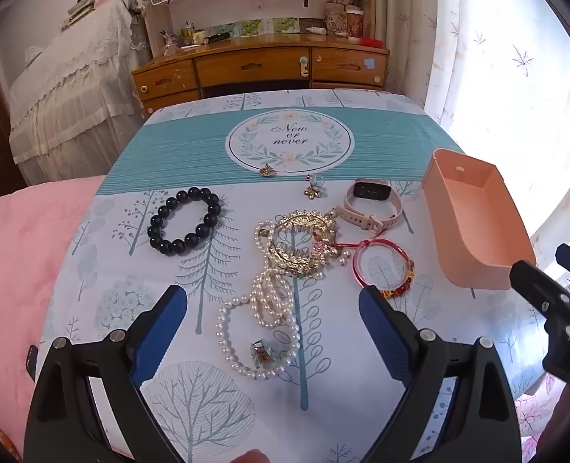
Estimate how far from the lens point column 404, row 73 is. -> The depth is 0.703 metres.
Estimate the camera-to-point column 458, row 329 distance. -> Close to 0.160 metres.
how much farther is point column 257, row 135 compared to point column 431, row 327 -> 0.187 metres, approximately.
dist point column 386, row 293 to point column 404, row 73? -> Close to 0.969 metres.
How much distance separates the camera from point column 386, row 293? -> The camera is 0.186 metres from point column 386, row 293.
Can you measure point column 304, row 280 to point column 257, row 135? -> About 0.256 metres, straight-line.
